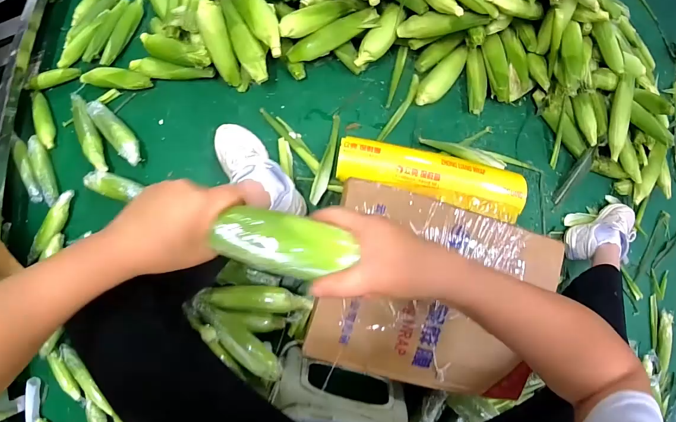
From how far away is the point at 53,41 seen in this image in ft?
2.840

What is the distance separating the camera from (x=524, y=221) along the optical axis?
0.828m

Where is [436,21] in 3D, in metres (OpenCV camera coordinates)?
(0.227, -0.392, 0.679)

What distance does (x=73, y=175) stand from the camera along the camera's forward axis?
80.7cm

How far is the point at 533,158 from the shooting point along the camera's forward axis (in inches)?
33.12

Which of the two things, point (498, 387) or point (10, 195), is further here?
point (10, 195)

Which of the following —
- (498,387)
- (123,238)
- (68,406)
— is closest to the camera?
(123,238)

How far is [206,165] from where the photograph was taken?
0.807m

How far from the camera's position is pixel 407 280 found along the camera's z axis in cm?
29.6

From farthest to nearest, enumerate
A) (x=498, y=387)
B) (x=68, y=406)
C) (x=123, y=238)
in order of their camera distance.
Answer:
(x=68, y=406) > (x=498, y=387) > (x=123, y=238)

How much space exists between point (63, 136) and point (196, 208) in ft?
2.819

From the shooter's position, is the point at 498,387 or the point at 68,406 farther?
the point at 68,406

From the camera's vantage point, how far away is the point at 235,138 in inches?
29.30

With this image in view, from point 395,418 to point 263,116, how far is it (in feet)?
2.260

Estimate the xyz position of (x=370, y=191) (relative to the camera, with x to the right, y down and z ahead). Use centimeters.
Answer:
(5.5, -3.2, 60.3)

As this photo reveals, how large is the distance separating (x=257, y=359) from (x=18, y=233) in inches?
33.67

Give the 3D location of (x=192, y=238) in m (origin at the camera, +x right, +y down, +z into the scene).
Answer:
(-0.128, 0.024, 0.304)

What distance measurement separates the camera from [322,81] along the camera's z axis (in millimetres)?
840

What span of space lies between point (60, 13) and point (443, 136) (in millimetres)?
1305

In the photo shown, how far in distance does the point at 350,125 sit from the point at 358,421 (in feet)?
2.009

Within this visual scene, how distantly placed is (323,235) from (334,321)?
0.957 ft

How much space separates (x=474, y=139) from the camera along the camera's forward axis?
0.833 meters

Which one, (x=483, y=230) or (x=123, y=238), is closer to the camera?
(x=123, y=238)
